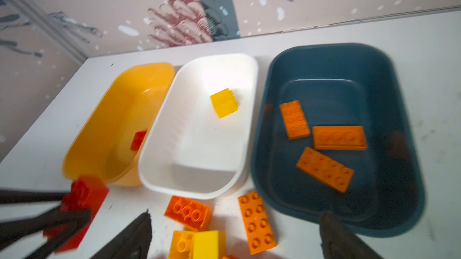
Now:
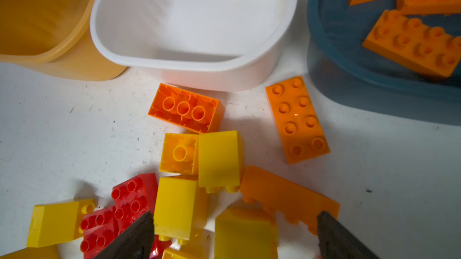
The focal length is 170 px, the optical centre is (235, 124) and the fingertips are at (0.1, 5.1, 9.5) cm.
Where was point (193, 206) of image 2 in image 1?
out of view
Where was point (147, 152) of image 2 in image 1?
[160, 243]
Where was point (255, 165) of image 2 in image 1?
[231, 254]
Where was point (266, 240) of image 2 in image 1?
out of view
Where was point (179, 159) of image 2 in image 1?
[181, 250]
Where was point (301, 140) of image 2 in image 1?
[258, 237]
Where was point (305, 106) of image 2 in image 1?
[260, 212]
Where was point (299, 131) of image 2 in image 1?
[256, 230]
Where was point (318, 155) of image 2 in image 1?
[268, 248]
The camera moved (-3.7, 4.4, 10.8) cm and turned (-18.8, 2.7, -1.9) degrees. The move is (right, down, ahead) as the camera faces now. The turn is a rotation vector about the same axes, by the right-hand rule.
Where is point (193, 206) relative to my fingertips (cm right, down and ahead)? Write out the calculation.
Match in image 1: out of view, so can't triangulate
Depth by eye ≈ 12.7 cm
Right of the camera ≈ -3.1 cm
Down from the camera ≈ 5.8 cm
Offset = (right, down, depth) − fingertips = (-3.1, 5.8, 12.7) − (0.1, 5.1, 9.5) = (-3.2, 0.7, 3.2) cm
Between the fingers? no
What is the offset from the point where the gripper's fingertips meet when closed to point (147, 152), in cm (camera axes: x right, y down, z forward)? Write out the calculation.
Match in image 1: (160, 243)
Lens distortion: small, but non-square pixels can throw off triangulation
Depth by eye ≈ 17.6 cm
Right of the camera = (x − centre x) × depth ÷ focal length = (147 − 235) × 17.6 ÷ 170 = -9.1 cm
Down from the camera = (y − centre y) × depth ÷ focal length = (152 − 124) × 17.6 ÷ 170 = 2.9 cm
Offset = (right, down, depth) − fingertips = (-9.1, 2.9, 17.6) − (0.1, 5.1, 9.5) = (-9.2, -2.2, 8.1) cm
Between the fingers? no
